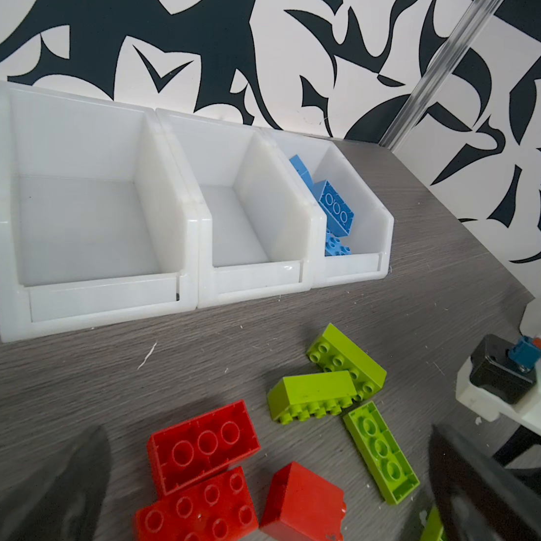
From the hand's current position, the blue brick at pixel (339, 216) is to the right.
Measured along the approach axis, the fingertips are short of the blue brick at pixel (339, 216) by 12.4 inches.
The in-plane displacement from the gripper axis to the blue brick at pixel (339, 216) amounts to 3.7 inches right and 2.0 inches down.
